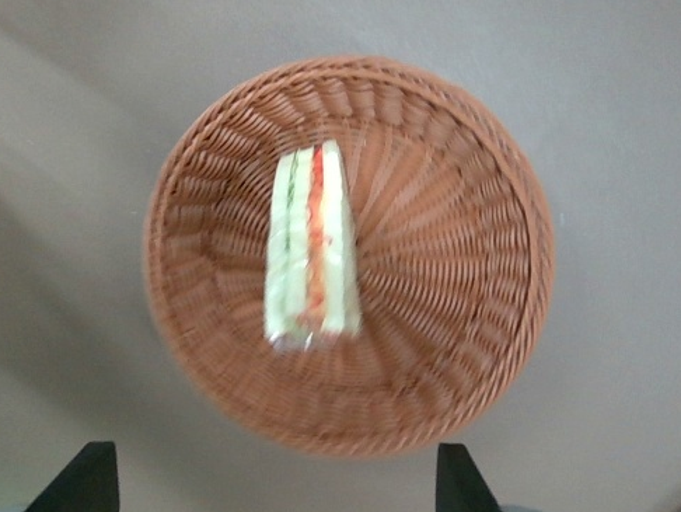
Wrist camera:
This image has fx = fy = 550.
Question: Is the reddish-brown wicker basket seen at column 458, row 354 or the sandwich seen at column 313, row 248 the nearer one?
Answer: The sandwich

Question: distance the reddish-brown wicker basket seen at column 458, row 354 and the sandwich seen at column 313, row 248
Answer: About 6.1 inches

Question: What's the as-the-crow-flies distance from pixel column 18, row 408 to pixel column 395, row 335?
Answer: About 14.4 inches

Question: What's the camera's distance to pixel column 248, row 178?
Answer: About 16.7 inches

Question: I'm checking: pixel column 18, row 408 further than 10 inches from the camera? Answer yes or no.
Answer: Yes

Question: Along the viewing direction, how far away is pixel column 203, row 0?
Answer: About 16.2 inches

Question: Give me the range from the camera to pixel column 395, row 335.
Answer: About 17.1 inches

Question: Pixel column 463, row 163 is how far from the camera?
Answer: About 15.6 inches

